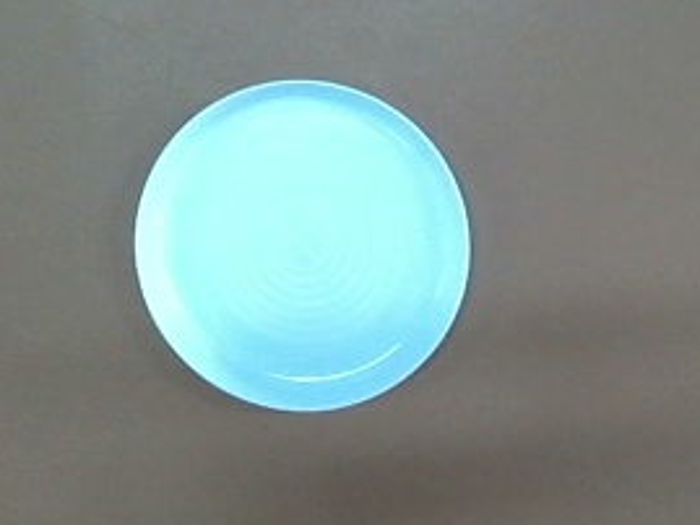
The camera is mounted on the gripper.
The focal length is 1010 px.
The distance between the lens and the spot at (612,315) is 22.9 inches.
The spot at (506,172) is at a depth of 22.5 inches.
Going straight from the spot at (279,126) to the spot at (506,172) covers 5.1 inches.
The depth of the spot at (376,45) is 22.2 inches.
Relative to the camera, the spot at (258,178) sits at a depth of 22.5 inches.
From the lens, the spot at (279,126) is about 22.3 inches away.
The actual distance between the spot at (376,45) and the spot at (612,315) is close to 8.1 inches.
